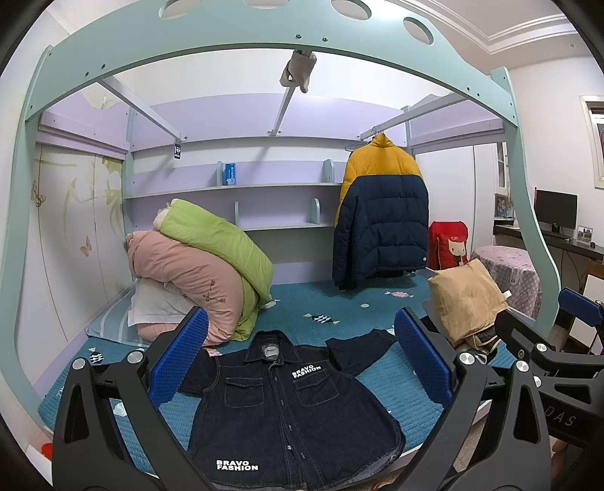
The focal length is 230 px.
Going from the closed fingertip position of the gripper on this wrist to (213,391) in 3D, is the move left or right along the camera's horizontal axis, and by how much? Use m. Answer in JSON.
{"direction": "left", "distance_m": 0.267}

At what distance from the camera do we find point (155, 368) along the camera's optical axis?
0.066 metres

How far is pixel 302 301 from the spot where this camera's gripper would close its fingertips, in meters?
1.148

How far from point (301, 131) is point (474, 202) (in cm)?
174.0

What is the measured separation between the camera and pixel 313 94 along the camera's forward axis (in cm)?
127.3

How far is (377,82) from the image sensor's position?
1.328 m

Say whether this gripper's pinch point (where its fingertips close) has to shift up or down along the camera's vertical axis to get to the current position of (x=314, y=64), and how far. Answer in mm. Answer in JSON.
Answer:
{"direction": "up", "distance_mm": 505}

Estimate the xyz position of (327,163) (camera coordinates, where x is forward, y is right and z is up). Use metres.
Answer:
(1.329, 0.152, 0.478)

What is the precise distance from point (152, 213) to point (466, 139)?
1.877 metres

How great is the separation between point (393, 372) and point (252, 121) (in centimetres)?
143.2

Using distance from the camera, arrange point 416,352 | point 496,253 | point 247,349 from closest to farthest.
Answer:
point 416,352 → point 247,349 → point 496,253

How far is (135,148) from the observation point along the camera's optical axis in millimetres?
1104

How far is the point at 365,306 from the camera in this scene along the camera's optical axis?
113.8 centimetres

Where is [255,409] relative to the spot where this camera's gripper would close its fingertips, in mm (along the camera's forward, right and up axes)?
(390, -131, -431)

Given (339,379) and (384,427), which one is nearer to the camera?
(384,427)

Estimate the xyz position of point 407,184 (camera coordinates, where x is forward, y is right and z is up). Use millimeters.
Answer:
(1149, 579, 324)

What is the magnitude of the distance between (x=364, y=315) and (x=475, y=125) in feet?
3.707

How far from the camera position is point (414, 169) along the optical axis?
115.1 centimetres

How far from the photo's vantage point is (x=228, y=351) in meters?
0.803

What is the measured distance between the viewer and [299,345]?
33.86 inches

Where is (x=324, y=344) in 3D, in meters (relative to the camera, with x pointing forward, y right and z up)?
(0.854, 0.090, -0.397)

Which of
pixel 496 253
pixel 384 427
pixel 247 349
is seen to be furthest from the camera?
pixel 496 253

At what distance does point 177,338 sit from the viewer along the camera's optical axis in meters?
0.084

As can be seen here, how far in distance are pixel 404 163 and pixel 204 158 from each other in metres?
1.171

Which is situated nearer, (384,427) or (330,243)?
(384,427)

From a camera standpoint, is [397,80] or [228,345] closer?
[228,345]

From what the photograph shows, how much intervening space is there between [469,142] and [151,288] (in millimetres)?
1688
